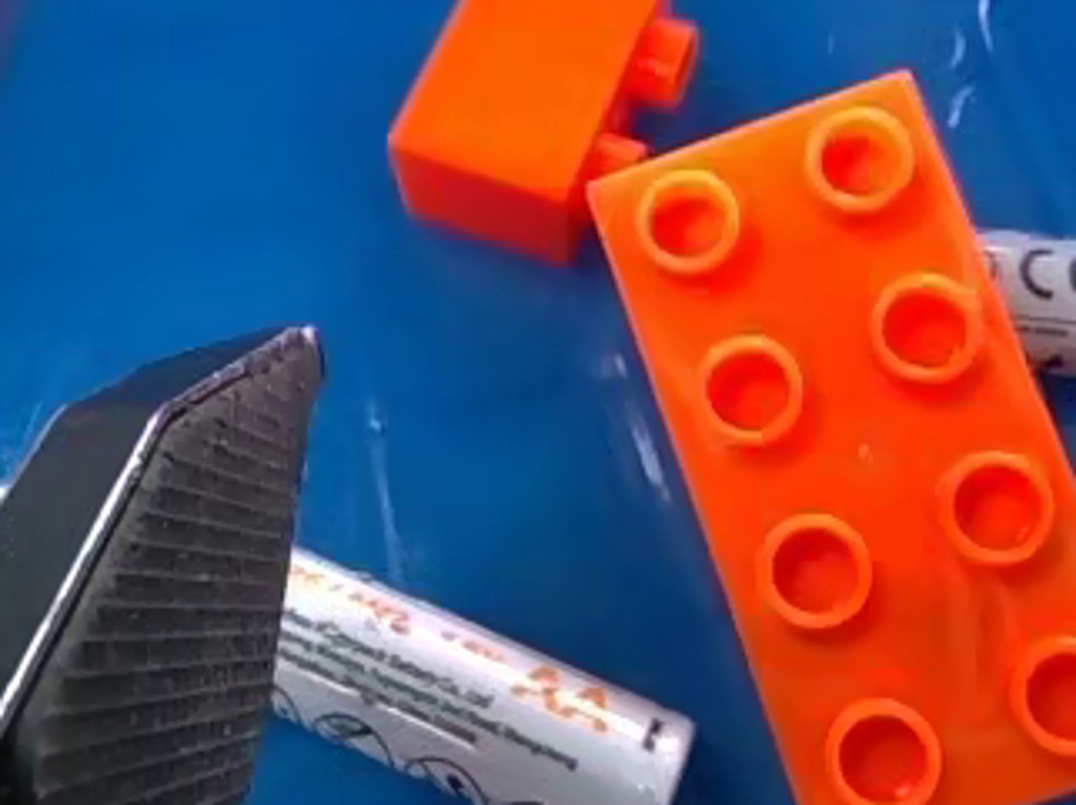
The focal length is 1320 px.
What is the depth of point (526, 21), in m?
0.13
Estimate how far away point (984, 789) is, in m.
0.10
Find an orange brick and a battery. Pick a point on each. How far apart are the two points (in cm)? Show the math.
Orange brick: pixel (887, 459), depth ≈ 10.6 cm
Battery: pixel (486, 716), depth ≈ 10.4 cm
Gap in the image plane ≈ 3.8 cm
Depth gap = 10.6 - 10.4 = 0.2 cm
Distance = √(gap in the image plane² + depth gap²) = √(3.8² + 0.2²) = 3.8 cm
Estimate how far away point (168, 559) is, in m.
0.07
